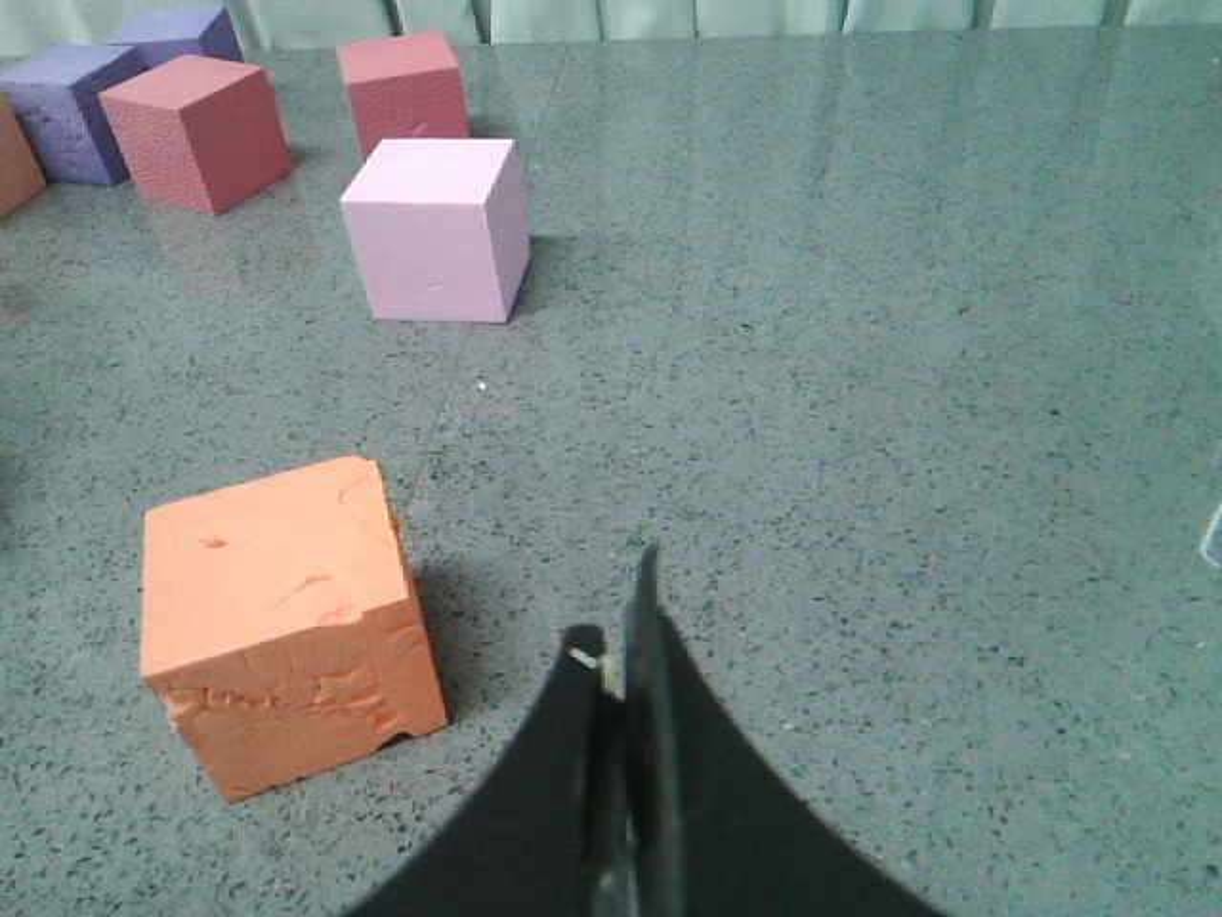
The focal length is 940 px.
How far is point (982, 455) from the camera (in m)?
0.345
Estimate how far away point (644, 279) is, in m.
0.446
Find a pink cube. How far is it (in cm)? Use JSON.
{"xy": [434, 209], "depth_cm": 38.9}
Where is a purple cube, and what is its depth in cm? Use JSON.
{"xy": [52, 86], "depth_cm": 51.4}
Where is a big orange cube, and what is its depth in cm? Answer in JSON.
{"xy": [287, 658], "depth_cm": 23.3}
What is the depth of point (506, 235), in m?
0.420
